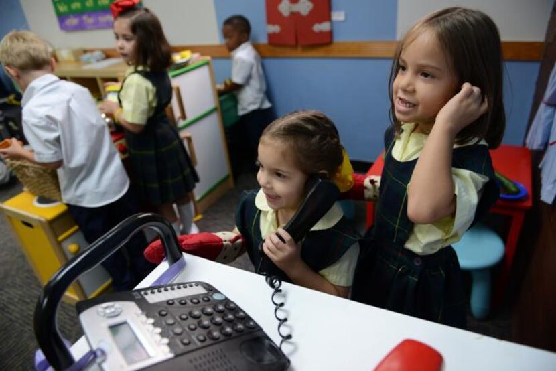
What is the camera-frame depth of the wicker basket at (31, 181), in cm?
145.1
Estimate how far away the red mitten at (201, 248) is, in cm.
75.4
